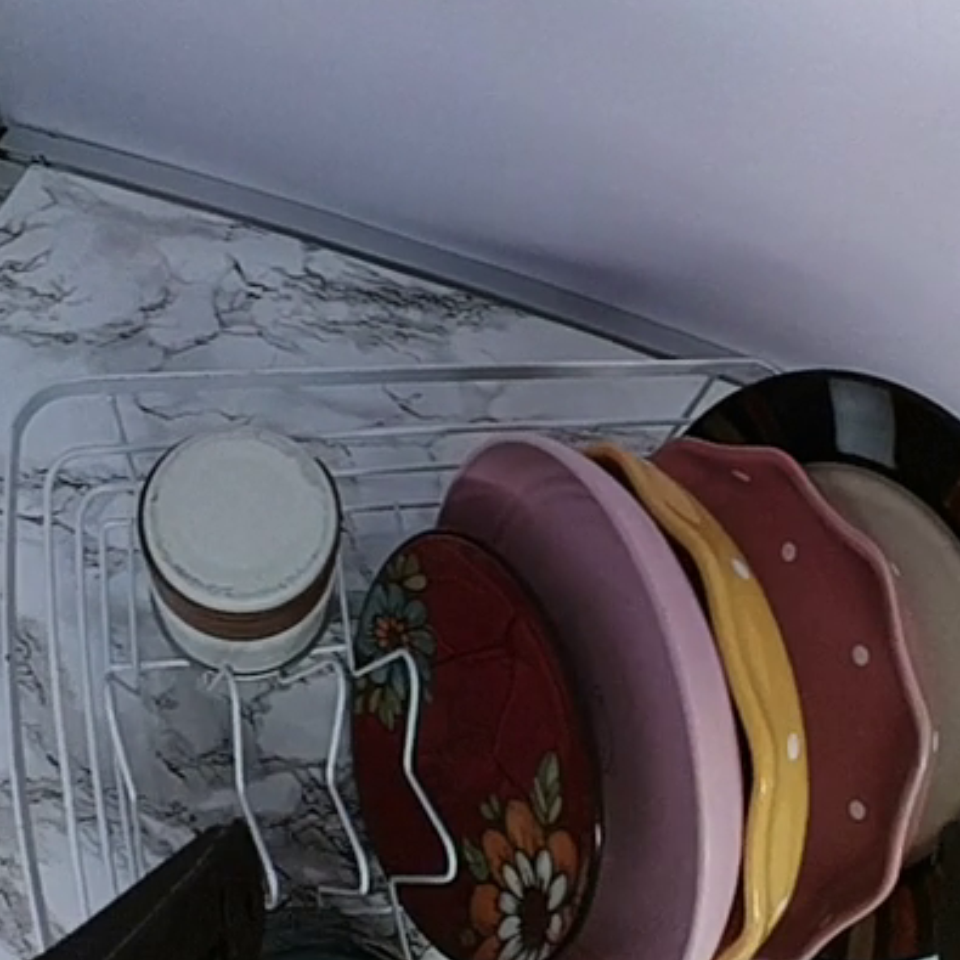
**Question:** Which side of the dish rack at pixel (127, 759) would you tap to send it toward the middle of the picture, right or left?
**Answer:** left

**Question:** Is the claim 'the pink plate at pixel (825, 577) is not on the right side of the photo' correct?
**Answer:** no

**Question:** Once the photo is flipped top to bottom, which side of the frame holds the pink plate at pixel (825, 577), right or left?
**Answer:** right

